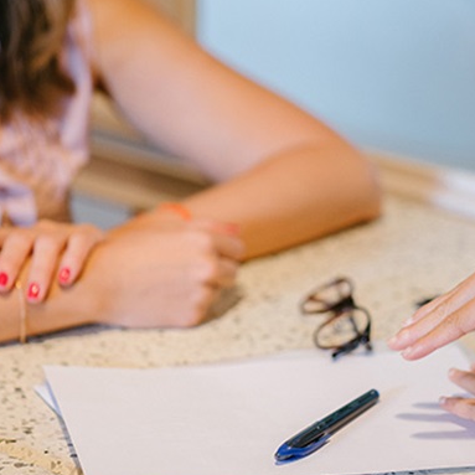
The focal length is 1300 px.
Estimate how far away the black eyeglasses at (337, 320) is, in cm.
124.9
